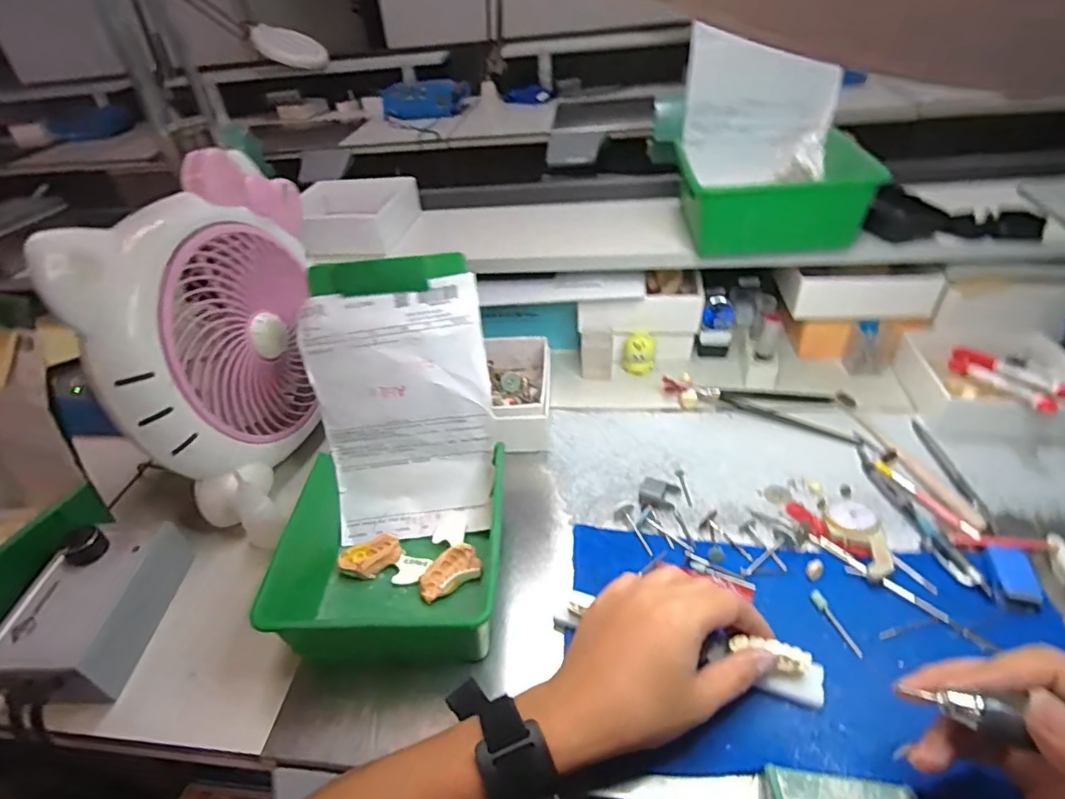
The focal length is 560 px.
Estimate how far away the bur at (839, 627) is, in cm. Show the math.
Edge pixels: (811, 590), (861, 658)
Physical span ≈ 5.7 cm
Span in the image = √((861 − 811)² + (658 − 590)²) = 84 px
Distance from the camera = focal length × physical span ÷ span in the image = 560 × 5.7 ÷ 84 = 38.0 cm
